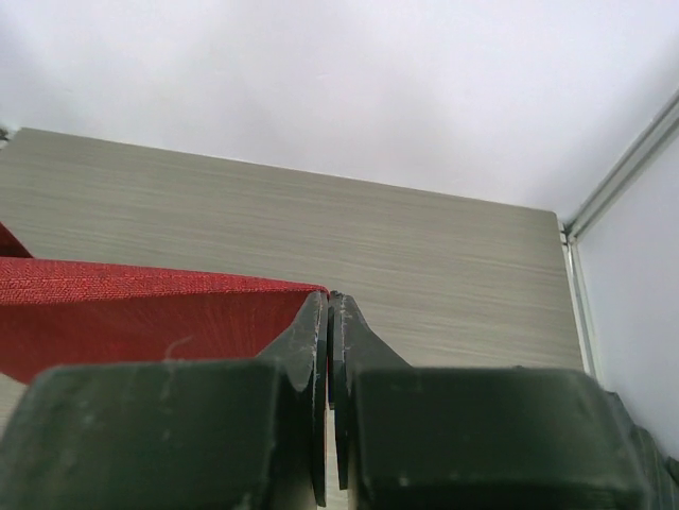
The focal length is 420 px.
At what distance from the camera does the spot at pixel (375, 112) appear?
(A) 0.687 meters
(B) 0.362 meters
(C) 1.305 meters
(A) 0.687 meters
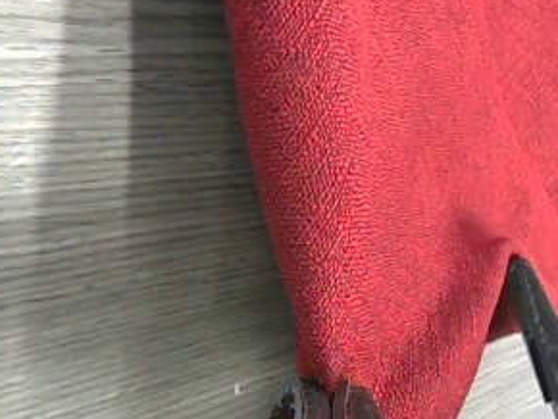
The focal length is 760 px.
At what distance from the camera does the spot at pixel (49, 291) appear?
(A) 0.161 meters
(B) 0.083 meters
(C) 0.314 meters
(A) 0.161 meters
